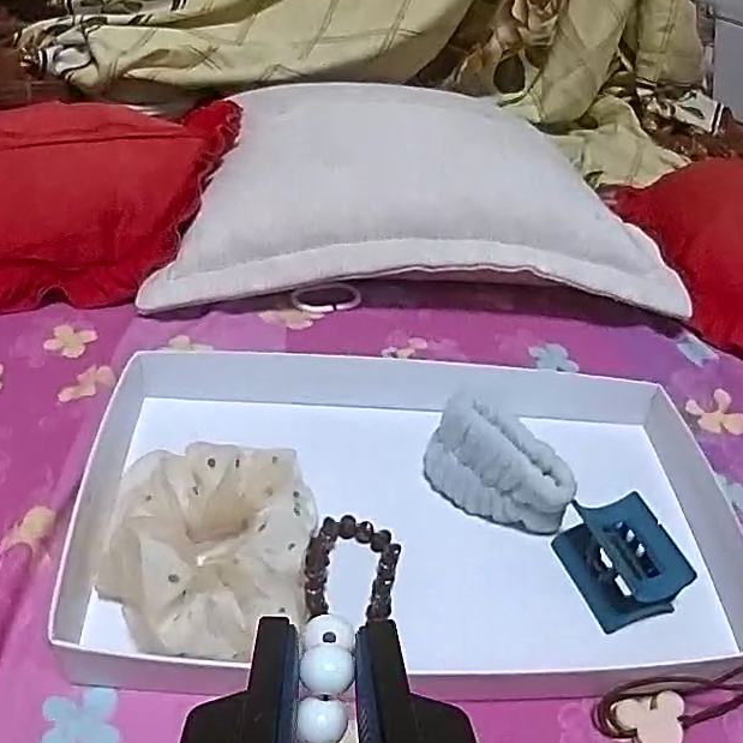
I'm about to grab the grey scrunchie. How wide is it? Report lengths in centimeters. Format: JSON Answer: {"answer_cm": 5.2}
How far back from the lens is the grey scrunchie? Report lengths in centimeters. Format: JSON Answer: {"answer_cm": 37.2}
